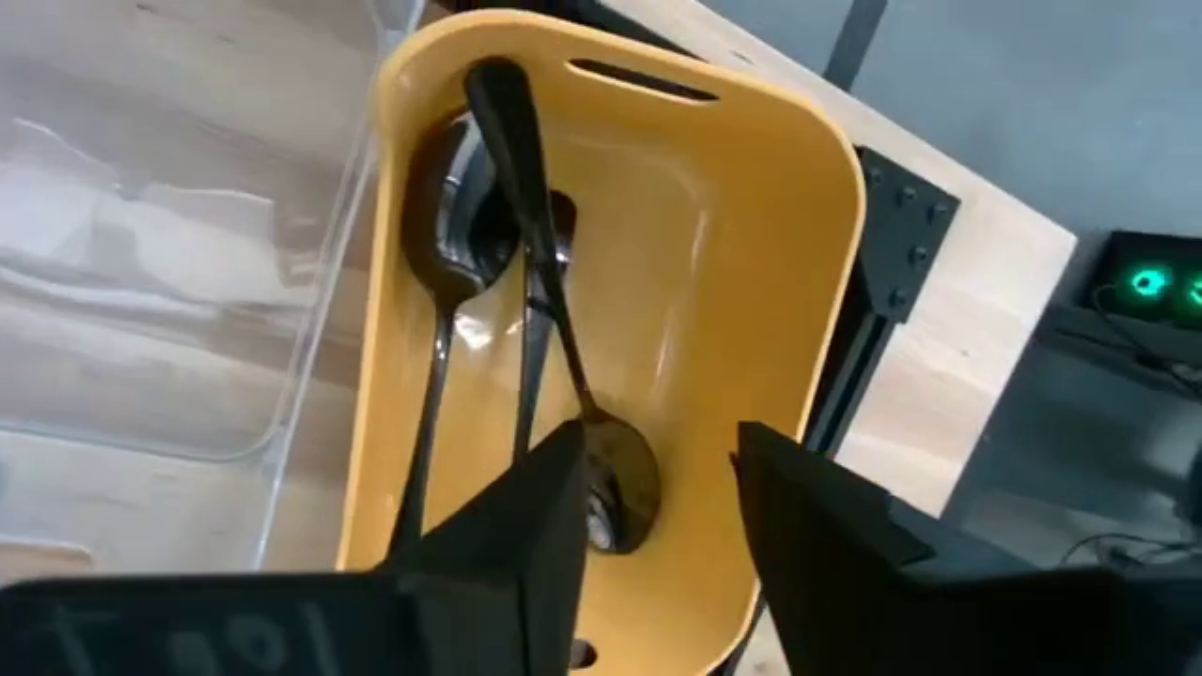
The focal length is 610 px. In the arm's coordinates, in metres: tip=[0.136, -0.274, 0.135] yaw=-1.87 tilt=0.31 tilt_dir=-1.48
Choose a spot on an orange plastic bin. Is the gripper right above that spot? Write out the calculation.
Orange plastic bin: pixel (754, 224)
Going straight down, the gripper lands at: (543, 303)
Error right in the image ~ 0.073 m
Error up in the image ~ 0.031 m
Image right, in the arm's axes = (cos(yaw), sin(yaw)) = (cos(-1.87), sin(-1.87)) = (-0.295, -0.956)
Image up, in the arm's axes = (-sin(yaw), cos(yaw)) = (0.956, -0.295)
Move = error right * image right + error up * image up = 0.073 * (-0.295, -0.956) + 0.031 * (0.956, -0.295) = (0.008, -0.079) m
New position = tip + move = (0.136, -0.274) + (0.008, -0.079) = (0.144, -0.353) m
Length of the move = sqrt(0.008**2 + (-0.079)**2) = 0.079 m
Lined up (within 0.02 m)? 0.079 >= 0.02, so no
